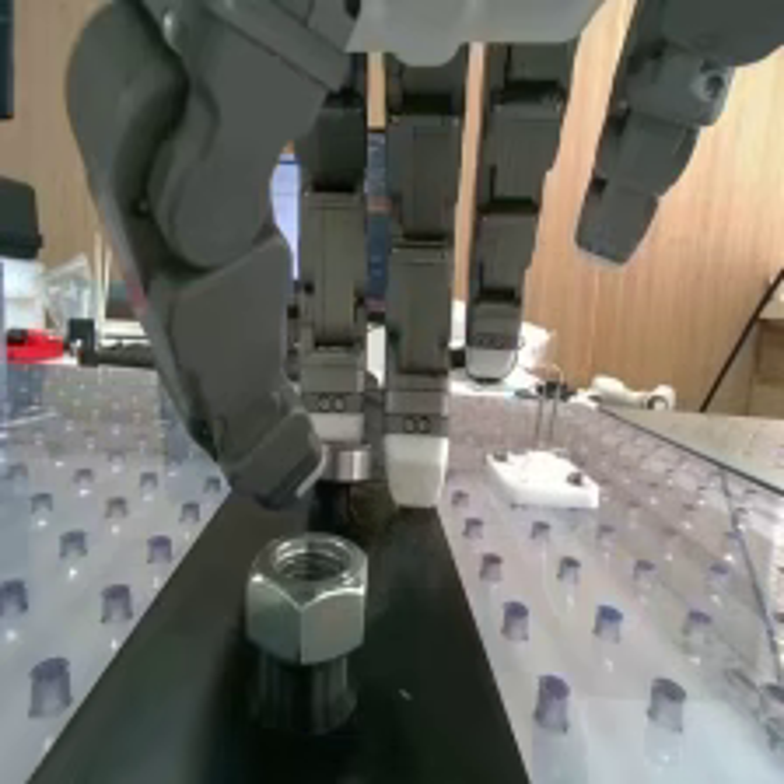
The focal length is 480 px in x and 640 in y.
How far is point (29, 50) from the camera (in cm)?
241.2
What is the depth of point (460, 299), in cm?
250.1
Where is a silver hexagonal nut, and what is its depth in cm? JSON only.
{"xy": [306, 593], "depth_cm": 7.0}
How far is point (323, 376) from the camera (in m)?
0.16
